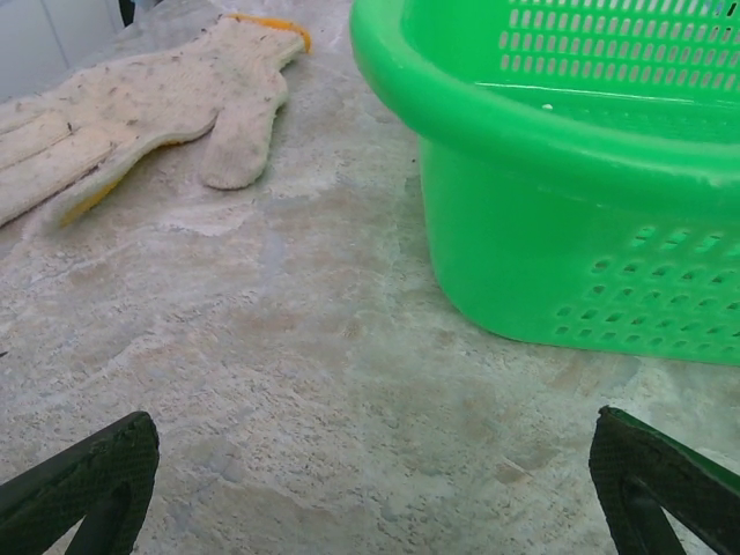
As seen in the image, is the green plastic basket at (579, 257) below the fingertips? no
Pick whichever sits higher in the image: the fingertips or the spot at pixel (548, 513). the fingertips
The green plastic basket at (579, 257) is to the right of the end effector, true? yes
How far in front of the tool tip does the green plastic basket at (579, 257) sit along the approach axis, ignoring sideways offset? about 0.034 m
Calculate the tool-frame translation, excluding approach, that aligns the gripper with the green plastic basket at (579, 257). right 0.052 m, up 0.026 m
